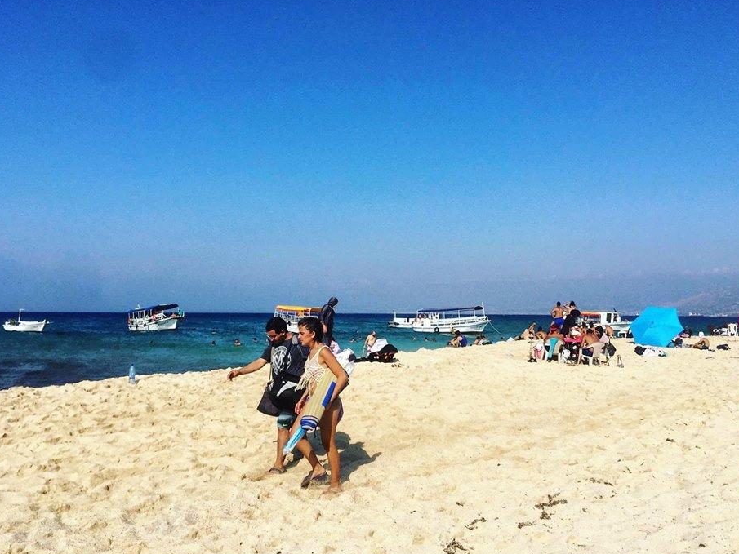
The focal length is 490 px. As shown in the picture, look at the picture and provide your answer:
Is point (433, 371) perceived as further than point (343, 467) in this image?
Yes

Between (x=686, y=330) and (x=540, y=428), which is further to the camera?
(x=686, y=330)

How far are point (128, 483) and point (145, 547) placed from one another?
1725 mm

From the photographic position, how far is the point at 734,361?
17.0 metres

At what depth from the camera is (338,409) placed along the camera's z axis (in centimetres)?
537

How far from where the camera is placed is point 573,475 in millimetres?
5208

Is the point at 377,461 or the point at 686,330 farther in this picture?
the point at 686,330

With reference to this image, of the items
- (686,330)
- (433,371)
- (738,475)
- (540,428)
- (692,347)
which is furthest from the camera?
(686,330)

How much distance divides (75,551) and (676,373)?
14.1m

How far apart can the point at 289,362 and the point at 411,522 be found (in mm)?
2150

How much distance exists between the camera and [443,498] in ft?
16.0

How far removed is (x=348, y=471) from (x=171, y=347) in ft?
105

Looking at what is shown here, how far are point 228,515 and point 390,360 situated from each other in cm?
961

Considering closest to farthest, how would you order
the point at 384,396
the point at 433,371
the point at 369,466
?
the point at 369,466
the point at 384,396
the point at 433,371

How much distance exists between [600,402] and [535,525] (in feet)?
20.5

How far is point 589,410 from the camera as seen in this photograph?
8724 millimetres

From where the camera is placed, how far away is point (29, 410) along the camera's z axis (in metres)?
8.60

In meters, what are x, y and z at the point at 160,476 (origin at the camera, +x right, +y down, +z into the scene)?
(-2.38, 2.29, 5.60)

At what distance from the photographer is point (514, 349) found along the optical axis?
63.4 ft

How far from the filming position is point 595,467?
537 cm

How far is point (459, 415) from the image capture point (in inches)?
329

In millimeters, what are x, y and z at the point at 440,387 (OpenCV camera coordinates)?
(1457, 2286, 10075)

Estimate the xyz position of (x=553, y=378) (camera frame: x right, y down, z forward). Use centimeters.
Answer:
(432, 239, 1155)
